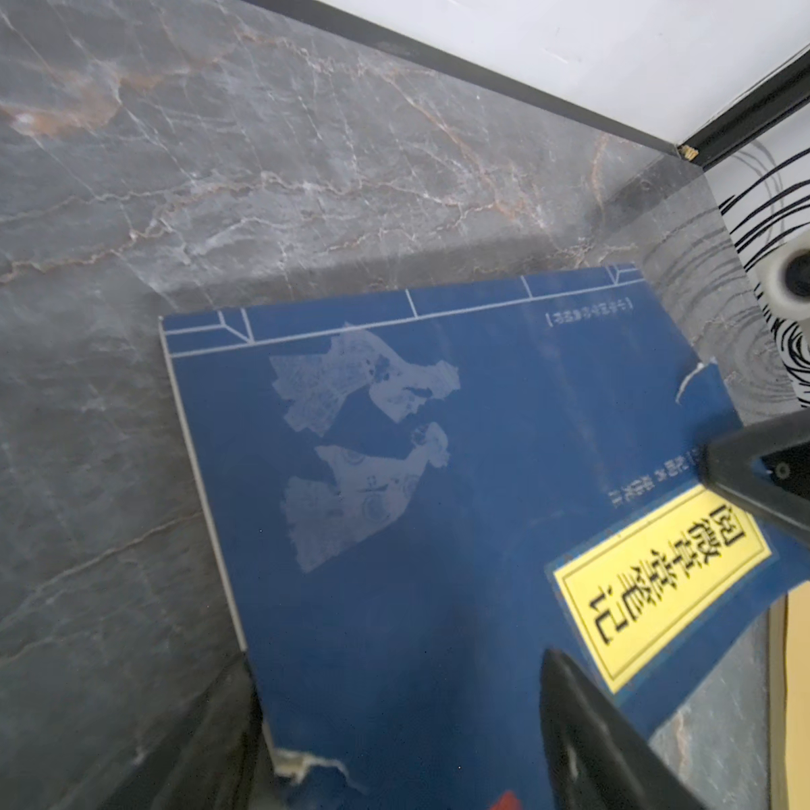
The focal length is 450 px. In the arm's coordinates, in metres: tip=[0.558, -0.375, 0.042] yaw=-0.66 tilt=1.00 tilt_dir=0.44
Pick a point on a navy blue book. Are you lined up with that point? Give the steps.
Navy blue book: at (393, 526)
Going straight down, the gripper lands at: (387, 663)
Error right in the image: about 0.002 m
Error up in the image: about 0.028 m
Image right, in the arm's axes = (cos(yaw), sin(yaw)) = (cos(-0.66), sin(-0.66)) = (0.790, -0.613)
Image up, in the arm's axes = (-sin(yaw), cos(yaw)) = (0.613, 0.790)
Move = error right * image right + error up * image up = 0.002 * (0.790, -0.613) + 0.028 * (0.613, 0.790) = (0.019, 0.021) m
New position = tip + move = (0.558, -0.375) + (0.019, 0.021) = (0.577, -0.354) m
Length of the move = sqrt(0.019^2 + 0.021^2) = 0.028 m
Lined up (within 0.02 m)? 0.028 >= 0.02, so no
